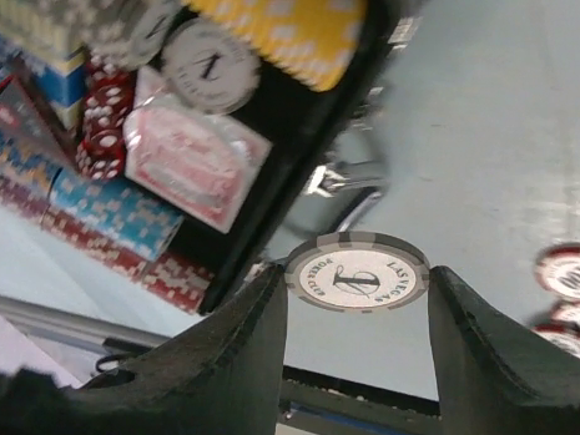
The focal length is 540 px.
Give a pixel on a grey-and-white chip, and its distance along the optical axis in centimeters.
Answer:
(356, 272), 14.5 centimeters

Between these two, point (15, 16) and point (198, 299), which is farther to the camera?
point (198, 299)

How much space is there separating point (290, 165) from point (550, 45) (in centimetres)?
10.7

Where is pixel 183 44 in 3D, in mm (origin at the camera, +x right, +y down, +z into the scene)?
(-42, -71, 224)

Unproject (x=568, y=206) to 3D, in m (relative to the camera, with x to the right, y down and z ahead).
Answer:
(0.122, -0.005, 0.222)

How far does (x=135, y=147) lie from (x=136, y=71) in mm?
46

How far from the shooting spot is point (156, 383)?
73 millimetres

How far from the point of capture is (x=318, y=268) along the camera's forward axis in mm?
145

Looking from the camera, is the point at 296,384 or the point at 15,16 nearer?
the point at 15,16

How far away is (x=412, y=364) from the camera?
39.3 centimetres

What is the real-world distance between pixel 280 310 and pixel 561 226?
16.2 cm

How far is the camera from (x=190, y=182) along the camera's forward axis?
0.277 metres

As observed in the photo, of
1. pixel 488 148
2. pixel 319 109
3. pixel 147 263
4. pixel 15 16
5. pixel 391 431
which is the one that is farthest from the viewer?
pixel 391 431

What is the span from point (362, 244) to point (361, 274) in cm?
1.2

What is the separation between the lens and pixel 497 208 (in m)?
0.241

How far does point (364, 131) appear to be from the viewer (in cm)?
24.3

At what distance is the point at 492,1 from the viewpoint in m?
0.174

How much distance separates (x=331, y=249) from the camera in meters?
0.139
